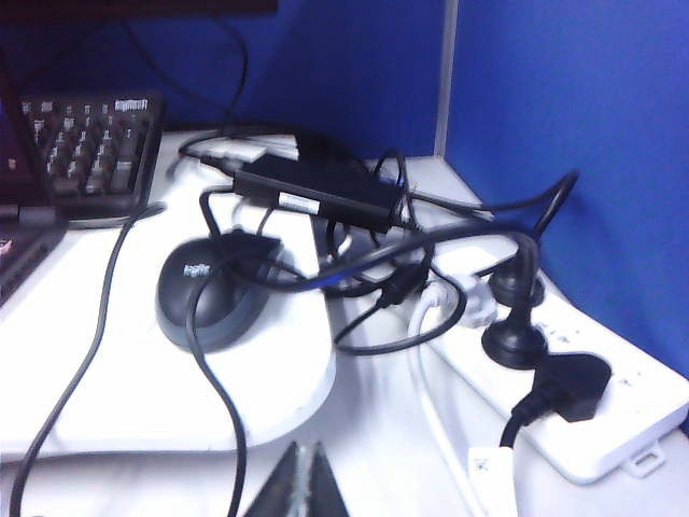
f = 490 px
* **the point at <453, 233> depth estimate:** 188mm
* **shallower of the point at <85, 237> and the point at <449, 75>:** The point at <85, 237>
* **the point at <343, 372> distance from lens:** 316mm
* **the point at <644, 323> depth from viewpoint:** 298mm
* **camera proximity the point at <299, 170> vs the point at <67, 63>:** The point at <299, 170>
